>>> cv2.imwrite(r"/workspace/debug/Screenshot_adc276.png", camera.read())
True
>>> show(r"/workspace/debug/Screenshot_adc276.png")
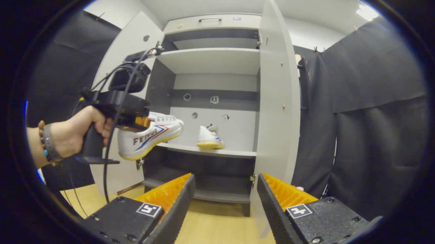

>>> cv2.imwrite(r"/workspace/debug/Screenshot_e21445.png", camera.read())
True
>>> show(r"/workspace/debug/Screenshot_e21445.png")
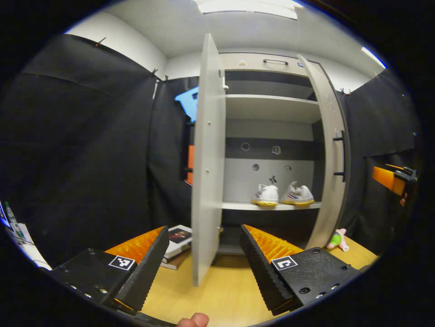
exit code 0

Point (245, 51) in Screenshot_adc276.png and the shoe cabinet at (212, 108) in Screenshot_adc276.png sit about 39.1 cm from each other.
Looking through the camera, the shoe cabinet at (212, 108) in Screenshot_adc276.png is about 75.4 cm away.
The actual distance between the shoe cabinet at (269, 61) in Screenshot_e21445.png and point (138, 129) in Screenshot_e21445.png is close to 86.0 cm.
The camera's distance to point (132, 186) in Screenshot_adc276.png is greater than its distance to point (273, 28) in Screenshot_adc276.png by 28.7 cm.
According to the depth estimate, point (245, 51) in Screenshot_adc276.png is 47.8 cm from the camera.
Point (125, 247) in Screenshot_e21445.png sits 8.0 cm from the camera.
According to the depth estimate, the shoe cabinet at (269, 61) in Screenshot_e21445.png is 45.5 cm from the camera.
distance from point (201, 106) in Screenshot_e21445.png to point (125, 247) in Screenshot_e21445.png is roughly 24.1 cm
